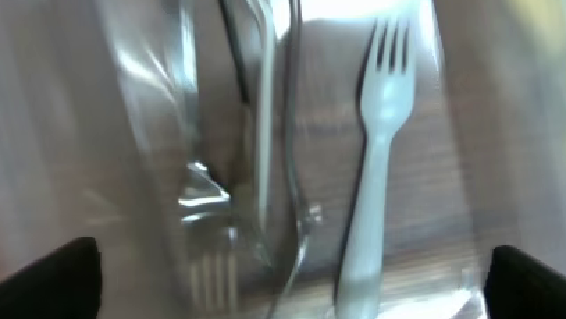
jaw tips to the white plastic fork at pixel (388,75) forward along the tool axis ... 0.14 m.
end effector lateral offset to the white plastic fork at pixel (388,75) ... Right 0.05 m.
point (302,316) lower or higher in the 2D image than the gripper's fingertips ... Lower.
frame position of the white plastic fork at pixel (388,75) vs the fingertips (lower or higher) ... Higher.
